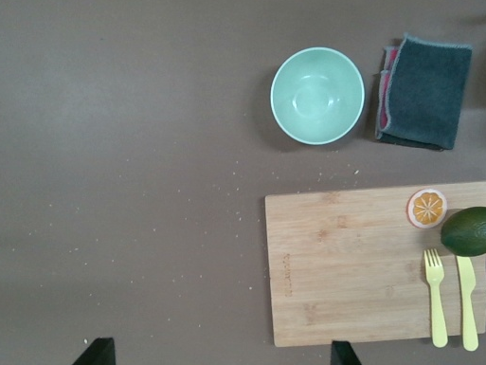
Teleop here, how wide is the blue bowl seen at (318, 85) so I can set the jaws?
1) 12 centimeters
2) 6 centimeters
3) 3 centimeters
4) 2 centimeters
1)

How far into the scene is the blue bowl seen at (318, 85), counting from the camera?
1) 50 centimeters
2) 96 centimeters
1)

